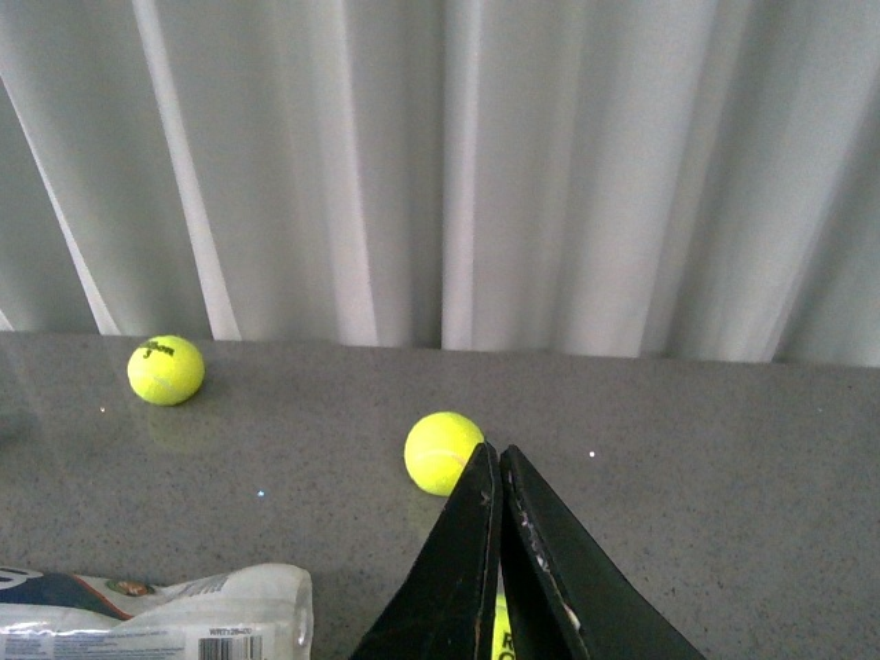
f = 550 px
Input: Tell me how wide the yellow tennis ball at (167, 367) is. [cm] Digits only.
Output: 6.8
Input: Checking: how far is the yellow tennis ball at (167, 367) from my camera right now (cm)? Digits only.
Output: 52.8
